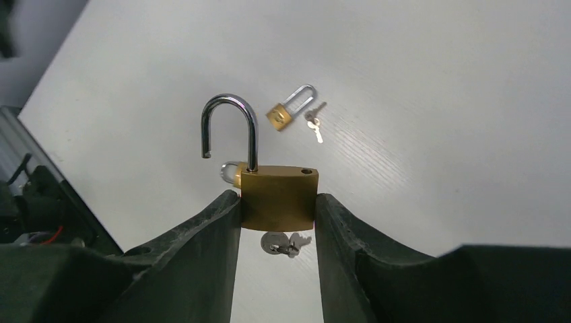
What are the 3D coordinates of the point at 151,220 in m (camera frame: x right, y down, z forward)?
(-0.210, 0.096, 0.460)

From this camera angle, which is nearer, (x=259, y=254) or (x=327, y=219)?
(x=327, y=219)

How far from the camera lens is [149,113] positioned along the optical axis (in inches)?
18.94

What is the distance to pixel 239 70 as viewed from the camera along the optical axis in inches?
17.03

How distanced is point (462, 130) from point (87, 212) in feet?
1.937

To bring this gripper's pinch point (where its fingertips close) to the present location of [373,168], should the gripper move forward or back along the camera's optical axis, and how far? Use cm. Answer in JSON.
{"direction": "forward", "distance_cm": 20.9}

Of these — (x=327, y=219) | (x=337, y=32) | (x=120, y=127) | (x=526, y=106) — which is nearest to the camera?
(x=327, y=219)

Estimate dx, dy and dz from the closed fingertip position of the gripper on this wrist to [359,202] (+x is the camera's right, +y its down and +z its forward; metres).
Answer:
(0.097, 0.035, 0.211)

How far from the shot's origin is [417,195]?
1.114ft

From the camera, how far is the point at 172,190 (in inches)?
17.79

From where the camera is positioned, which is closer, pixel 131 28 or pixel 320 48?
pixel 320 48

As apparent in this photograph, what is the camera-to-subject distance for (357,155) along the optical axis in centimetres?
36.6

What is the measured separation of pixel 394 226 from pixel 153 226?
0.357 meters

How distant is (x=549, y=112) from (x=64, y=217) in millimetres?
714

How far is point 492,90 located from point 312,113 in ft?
0.682

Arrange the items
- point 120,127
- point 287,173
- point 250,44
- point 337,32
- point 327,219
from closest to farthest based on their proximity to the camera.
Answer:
point 327,219
point 287,173
point 337,32
point 250,44
point 120,127

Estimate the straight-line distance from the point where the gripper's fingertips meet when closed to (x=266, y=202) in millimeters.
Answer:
12

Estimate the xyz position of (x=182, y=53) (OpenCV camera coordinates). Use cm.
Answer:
(-16.5, -17.4, 47.1)

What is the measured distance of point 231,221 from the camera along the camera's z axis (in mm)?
98

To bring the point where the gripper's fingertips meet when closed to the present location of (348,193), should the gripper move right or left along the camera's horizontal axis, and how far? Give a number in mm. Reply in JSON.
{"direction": "right", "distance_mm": 84}

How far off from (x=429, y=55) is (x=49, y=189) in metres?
0.656

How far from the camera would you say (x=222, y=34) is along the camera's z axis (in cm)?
44.8

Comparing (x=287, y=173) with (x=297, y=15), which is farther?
(x=297, y=15)

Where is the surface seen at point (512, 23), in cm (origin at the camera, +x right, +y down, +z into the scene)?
(25.9, -15.4, 32.4)

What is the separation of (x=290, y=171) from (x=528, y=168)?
30.7cm

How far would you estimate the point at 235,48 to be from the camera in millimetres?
439

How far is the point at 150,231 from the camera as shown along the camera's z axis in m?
0.458
